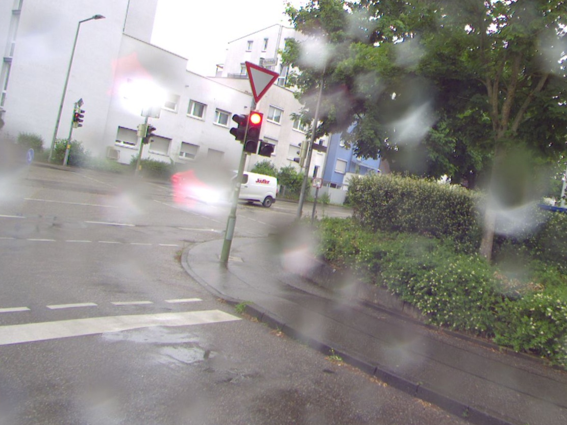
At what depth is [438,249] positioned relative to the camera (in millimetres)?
8154

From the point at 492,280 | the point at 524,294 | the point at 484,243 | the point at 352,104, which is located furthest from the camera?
the point at 352,104

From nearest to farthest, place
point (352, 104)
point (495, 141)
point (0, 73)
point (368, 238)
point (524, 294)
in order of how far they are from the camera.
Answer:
point (524, 294), point (495, 141), point (368, 238), point (352, 104), point (0, 73)

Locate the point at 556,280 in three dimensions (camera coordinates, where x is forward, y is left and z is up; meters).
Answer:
(6.37, -3.70, -0.90)

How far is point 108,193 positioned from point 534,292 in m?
19.8

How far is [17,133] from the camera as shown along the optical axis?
32.6 m

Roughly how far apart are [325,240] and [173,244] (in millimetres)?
5103

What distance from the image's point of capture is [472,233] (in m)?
8.14

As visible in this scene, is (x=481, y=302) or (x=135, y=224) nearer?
(x=481, y=302)

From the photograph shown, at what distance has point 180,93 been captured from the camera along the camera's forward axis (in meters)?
40.3

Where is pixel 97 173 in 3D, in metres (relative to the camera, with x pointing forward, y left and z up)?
(32.30, 10.91, 2.26)

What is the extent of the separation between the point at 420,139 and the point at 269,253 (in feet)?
19.1

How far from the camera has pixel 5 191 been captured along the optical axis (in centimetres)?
1816

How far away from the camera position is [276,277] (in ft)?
32.3

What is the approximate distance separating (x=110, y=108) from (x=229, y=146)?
35.2ft

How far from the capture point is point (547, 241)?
7.55 meters

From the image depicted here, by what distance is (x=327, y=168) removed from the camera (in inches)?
2145

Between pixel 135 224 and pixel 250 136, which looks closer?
pixel 135 224

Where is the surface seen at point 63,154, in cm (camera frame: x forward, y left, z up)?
(3213, 1276, 333)

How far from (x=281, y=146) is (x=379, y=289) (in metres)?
40.7

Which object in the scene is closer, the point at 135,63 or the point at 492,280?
the point at 492,280

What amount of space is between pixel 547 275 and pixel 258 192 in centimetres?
2551

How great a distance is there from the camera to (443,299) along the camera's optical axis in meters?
6.60
